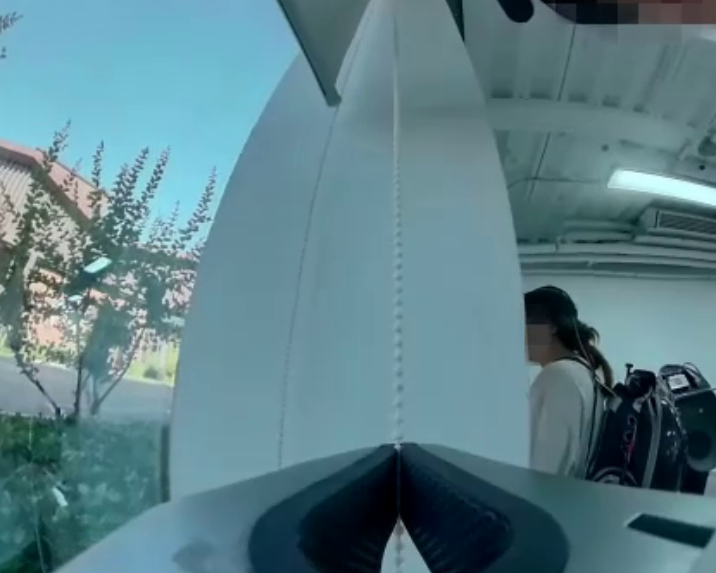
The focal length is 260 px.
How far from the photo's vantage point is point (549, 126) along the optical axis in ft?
3.852

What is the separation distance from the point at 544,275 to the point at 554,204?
31.37 inches

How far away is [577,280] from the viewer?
7.263 feet

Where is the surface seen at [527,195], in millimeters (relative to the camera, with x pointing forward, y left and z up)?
(1913, -1403, 811)

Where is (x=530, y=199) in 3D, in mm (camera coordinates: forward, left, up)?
(1932, -1452, 794)

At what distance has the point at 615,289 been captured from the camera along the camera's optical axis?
2.027 meters

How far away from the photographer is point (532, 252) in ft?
6.978

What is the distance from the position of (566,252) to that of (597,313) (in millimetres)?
804

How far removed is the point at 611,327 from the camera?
1908 mm

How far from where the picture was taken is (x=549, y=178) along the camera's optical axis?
66.29 inches

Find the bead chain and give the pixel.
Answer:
[397,221]

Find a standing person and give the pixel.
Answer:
(554,380)

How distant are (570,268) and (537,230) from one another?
21.52 inches

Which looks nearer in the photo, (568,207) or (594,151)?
(594,151)

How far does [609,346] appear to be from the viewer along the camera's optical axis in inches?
72.79

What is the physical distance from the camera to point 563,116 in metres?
1.131

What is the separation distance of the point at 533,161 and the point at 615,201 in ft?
3.189
